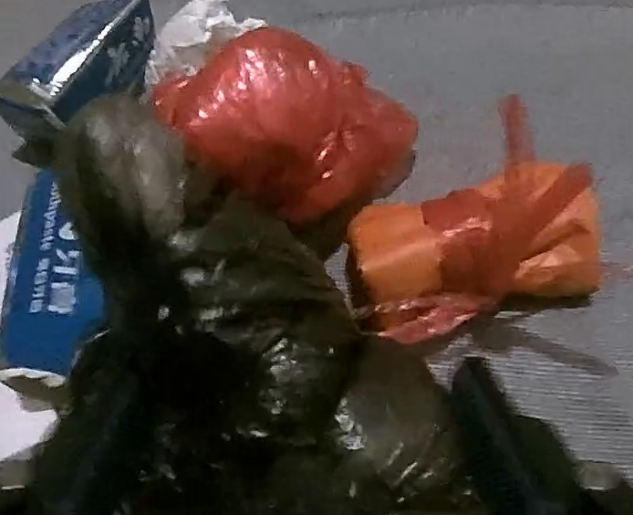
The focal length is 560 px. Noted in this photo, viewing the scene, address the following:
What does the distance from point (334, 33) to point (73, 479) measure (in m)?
0.21

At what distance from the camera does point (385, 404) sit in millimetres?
98

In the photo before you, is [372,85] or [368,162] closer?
[368,162]

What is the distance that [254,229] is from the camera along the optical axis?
0.10 m

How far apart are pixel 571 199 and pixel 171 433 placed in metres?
0.11

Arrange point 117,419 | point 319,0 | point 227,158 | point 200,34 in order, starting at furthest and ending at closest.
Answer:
point 319,0
point 200,34
point 227,158
point 117,419

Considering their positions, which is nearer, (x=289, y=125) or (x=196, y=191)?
(x=196, y=191)

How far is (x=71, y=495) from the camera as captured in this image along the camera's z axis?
0.07 m

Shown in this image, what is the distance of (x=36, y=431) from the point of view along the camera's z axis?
0.478ft

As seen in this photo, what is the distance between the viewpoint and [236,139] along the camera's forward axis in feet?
0.44

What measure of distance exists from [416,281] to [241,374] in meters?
0.06

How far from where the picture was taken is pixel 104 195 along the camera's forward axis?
8.8cm

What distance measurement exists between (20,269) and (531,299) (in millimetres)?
149

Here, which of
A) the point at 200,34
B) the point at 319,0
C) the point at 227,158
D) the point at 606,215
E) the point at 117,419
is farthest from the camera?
the point at 319,0

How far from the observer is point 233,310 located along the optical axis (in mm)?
95

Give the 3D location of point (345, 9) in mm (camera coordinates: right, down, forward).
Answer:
(14, -117, 247)

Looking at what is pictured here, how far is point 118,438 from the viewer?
0.09 m

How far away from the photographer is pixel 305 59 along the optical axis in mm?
143

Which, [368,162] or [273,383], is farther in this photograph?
[368,162]

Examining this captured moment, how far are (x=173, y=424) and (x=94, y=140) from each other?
5.3cm

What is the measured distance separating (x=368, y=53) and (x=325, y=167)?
10.2cm

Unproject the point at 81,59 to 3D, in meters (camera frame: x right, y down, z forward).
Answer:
(-0.098, -0.081, 0.209)

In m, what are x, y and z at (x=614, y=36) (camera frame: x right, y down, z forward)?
(0.126, -0.090, 0.198)
